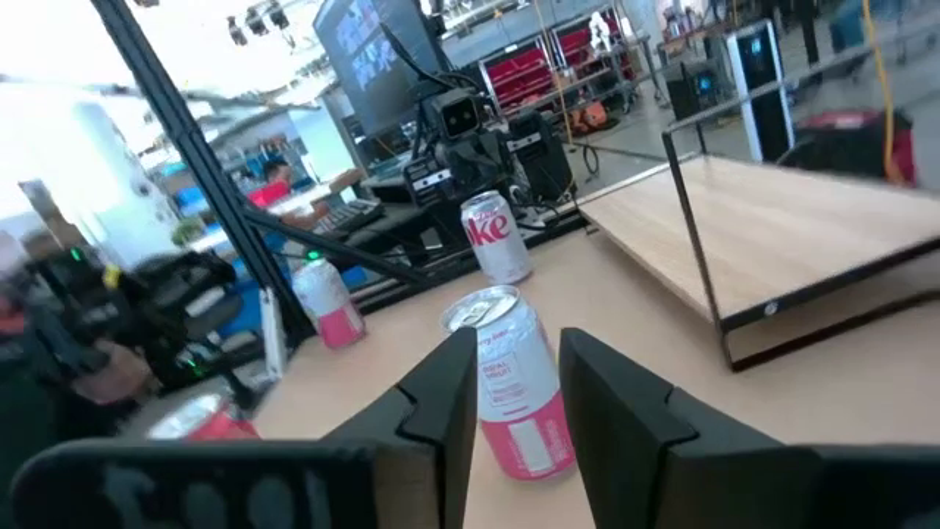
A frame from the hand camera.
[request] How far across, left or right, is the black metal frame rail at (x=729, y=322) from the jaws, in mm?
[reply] 165mm right
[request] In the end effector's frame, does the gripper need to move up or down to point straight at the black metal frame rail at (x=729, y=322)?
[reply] down
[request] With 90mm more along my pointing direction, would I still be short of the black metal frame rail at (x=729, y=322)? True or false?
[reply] true
